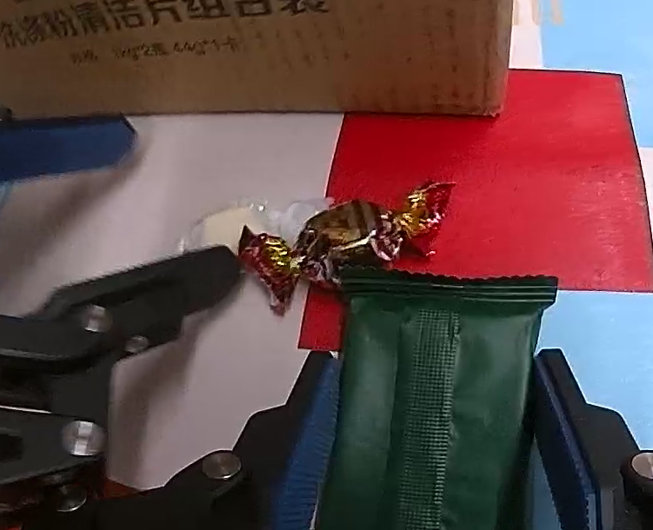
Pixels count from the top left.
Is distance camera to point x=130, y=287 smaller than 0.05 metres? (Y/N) N
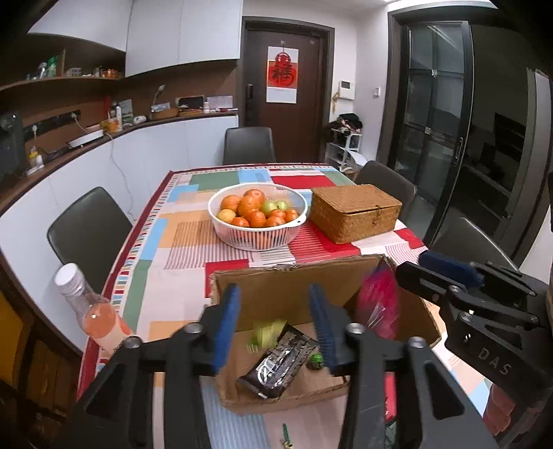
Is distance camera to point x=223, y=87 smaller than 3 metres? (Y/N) Y
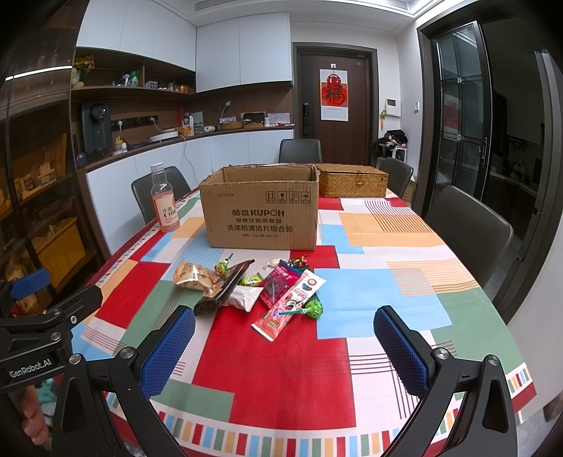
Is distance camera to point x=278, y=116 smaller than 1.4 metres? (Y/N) N
